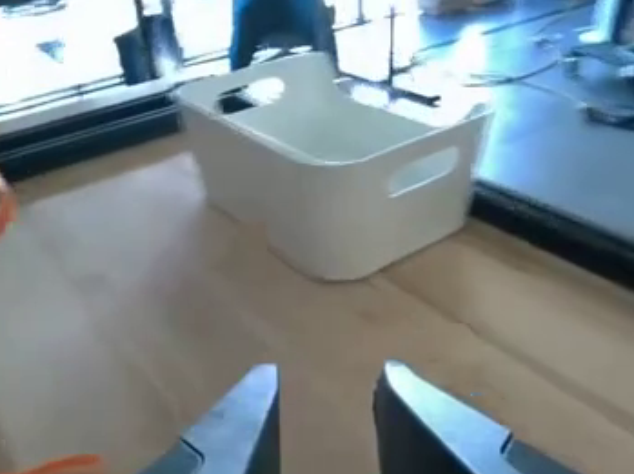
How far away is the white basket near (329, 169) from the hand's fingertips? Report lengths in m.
Around 0.210 m
